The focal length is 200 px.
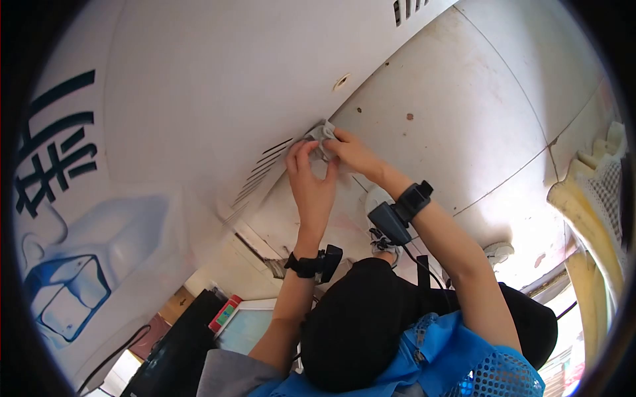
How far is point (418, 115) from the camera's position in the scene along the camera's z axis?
380 mm

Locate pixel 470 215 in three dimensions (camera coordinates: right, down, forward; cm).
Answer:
(38.4, 2.9, 43.2)

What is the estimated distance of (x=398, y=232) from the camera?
0.911 ft

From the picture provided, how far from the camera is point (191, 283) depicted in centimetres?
166.3

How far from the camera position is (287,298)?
0.315 m

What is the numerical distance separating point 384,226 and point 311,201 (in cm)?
12.2

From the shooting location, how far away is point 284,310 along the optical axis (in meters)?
0.307

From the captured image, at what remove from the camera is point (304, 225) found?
13.37 inches

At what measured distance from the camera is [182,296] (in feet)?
7.448

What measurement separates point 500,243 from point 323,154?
0.548 metres

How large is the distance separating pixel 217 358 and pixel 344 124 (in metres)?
0.512

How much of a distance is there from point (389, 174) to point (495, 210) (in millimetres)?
374

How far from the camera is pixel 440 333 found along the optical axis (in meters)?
0.179

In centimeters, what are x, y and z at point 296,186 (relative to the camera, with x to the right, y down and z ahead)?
(-4.6, -3.1, 34.1)

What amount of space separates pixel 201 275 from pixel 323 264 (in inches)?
62.66

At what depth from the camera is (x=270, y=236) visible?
800 millimetres

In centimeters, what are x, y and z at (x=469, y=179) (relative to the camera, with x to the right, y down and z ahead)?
(35.2, -6.2, 39.5)

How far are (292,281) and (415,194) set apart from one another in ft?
0.795
